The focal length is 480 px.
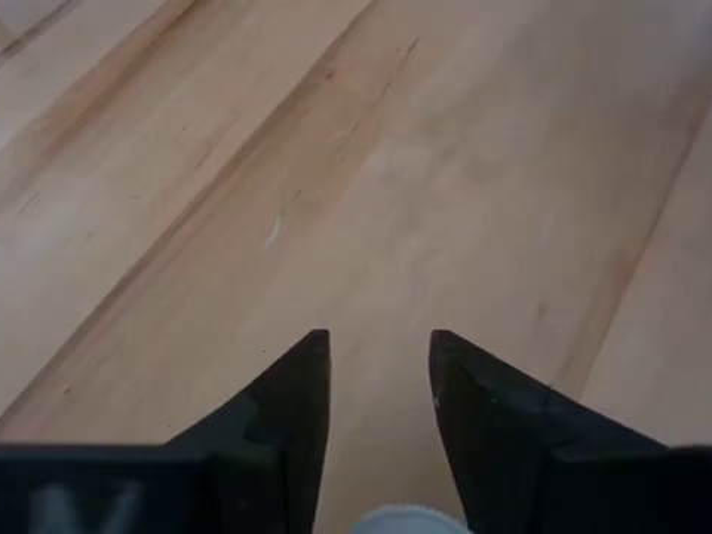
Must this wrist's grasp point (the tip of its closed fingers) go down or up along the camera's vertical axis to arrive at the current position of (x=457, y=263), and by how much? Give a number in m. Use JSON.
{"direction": "up", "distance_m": 0.021}

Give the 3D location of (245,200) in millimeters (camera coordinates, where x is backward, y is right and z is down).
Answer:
(-177, -41, -24)

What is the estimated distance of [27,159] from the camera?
196 mm

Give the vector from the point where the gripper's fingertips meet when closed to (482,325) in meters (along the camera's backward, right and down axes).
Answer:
(-0.039, 0.032, -0.002)

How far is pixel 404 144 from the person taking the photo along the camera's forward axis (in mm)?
183

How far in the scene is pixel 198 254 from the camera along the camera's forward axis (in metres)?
0.168

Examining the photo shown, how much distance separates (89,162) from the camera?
0.631ft

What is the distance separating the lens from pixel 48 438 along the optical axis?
0.469 ft

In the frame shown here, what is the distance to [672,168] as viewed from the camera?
16.8 centimetres

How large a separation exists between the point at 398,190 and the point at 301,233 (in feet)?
0.125

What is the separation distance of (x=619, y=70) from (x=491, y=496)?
18.1 cm

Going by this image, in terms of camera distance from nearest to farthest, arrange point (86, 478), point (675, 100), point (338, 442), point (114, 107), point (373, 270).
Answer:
point (86, 478), point (338, 442), point (373, 270), point (675, 100), point (114, 107)

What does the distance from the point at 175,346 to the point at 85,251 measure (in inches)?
2.19

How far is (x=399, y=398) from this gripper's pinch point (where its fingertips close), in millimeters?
36

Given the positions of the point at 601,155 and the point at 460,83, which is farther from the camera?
the point at 460,83

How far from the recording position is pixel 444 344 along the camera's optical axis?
97 mm

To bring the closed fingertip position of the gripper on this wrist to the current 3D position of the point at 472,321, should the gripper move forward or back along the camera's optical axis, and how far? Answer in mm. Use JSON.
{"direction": "forward", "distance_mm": 40}

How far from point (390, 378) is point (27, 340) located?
0.405ft

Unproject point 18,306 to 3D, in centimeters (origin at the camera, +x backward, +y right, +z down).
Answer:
(-16.5, -12.0, 1.4)

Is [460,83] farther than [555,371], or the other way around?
[460,83]

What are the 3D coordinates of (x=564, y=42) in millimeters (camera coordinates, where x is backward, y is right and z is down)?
(-200, 86, -93)

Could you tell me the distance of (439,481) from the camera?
0.130 metres

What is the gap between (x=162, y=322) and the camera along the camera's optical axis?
0.157 m

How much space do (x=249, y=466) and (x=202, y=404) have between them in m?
0.107

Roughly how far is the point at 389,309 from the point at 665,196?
10.1 cm

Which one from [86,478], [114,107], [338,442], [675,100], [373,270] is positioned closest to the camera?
[86,478]

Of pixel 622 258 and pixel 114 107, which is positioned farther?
pixel 114 107
